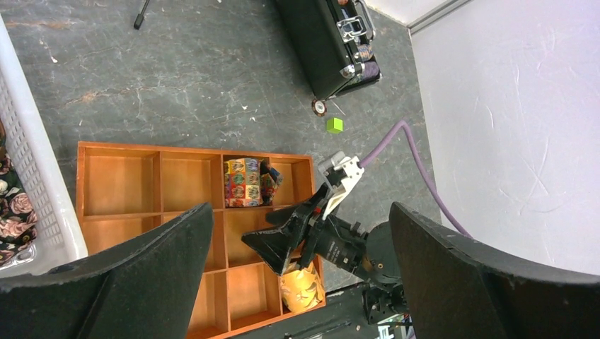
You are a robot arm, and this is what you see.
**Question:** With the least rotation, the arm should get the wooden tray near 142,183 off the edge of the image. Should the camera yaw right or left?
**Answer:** right

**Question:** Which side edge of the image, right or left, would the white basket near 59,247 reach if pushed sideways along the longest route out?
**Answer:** right

